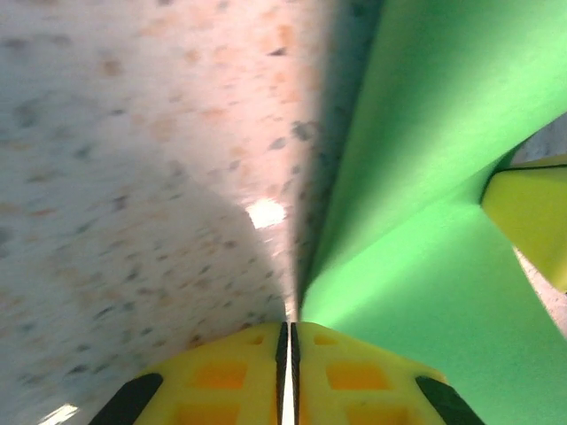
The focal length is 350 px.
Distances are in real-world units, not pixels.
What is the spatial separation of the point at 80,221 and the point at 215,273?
0.093 ft

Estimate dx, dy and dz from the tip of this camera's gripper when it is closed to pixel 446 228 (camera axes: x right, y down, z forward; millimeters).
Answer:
(55, -28, 26)

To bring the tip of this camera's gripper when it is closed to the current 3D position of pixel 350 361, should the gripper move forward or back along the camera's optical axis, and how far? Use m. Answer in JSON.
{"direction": "back", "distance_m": 0.024}

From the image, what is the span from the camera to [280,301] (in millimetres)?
88

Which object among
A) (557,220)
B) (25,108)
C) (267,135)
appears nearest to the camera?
(25,108)

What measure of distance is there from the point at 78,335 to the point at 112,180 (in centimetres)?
3.0

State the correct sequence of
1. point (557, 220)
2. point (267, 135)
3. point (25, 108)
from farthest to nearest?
point (557, 220), point (267, 135), point (25, 108)

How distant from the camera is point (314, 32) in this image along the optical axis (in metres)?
0.065

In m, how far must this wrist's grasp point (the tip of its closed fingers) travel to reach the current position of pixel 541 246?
0.083

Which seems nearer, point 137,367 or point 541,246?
point 137,367

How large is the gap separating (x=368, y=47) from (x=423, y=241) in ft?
0.219

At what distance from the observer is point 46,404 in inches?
2.52

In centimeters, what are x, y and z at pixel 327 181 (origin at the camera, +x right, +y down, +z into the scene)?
(1.0, -0.7, 8.1)

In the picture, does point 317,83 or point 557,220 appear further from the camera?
point 557,220

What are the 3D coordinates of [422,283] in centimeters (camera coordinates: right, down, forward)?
(4.8, 2.5, 11.9)

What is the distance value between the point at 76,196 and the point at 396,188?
0.211 ft

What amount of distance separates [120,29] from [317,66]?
36 millimetres

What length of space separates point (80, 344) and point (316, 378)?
0.044 m

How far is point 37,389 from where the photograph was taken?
6.2cm

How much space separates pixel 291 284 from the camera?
88mm

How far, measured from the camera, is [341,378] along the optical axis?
0.222 ft

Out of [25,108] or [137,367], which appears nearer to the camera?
[25,108]

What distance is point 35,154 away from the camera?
4.9cm

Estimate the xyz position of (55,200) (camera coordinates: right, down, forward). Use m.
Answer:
(-0.035, -0.002, 0.052)

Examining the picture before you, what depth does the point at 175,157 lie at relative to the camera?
6.0cm

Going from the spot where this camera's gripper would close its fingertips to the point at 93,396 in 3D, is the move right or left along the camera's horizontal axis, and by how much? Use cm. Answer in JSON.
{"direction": "left", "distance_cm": 4.0}

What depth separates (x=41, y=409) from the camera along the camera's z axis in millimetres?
64
